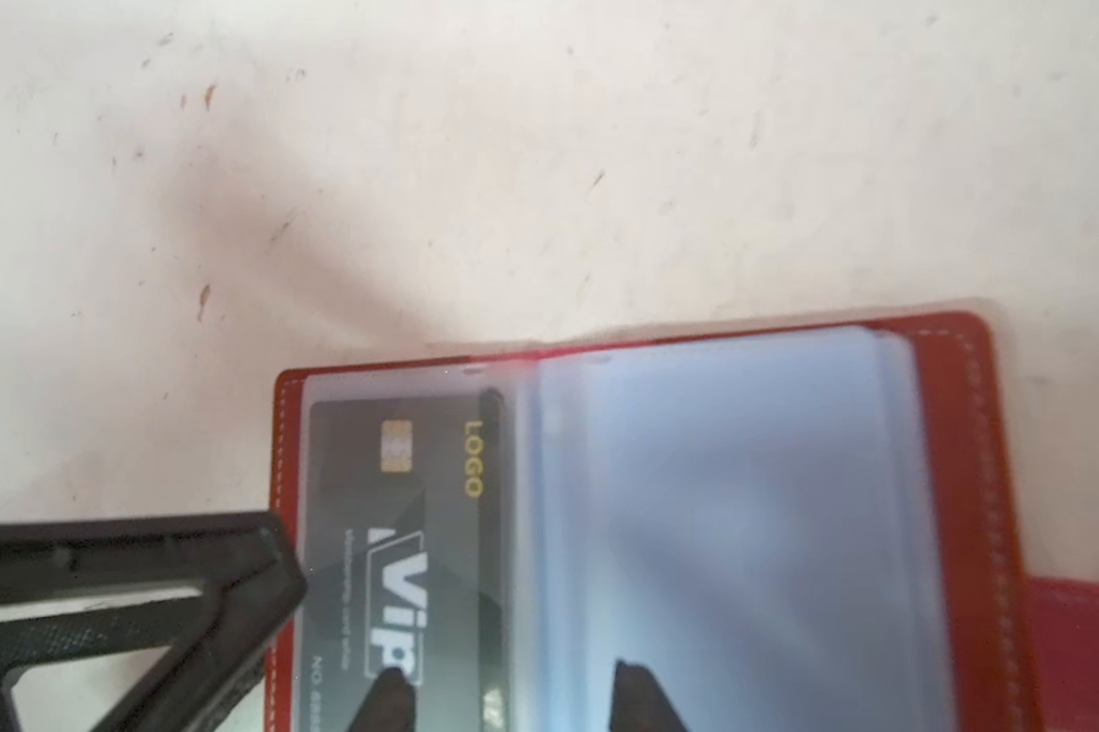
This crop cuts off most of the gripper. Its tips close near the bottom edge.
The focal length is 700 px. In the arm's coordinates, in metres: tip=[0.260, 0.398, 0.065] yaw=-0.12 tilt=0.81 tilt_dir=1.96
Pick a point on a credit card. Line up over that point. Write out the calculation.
Credit card: at (408, 480)
Spot straight below the gripper: (622, 640)
Error right in the picture ≈ -0.050 m
Error up in the picture ≈ 0.028 m
Picture right, in the arm's axes = (cos(yaw), sin(yaw)) = (cos(-0.12), sin(-0.12)) = (0.993, -0.120)
Picture up, in the arm's axes = (-sin(yaw), cos(yaw)) = (0.120, 0.993)
Move = error right × picture right + error up × picture up = -0.050 × (0.993, -0.120) + 0.028 × (0.120, 0.993) = (-0.046, 0.034) m
Goal = tip + move = (0.260, 0.398) + (-0.046, 0.034) = (0.214, 0.432) m
Distance to move = √((-0.046)² + 0.034²) = 0.057 m
Lined up to begin with (within 0.02 m)? 0.057 ≥ 0.02, so no
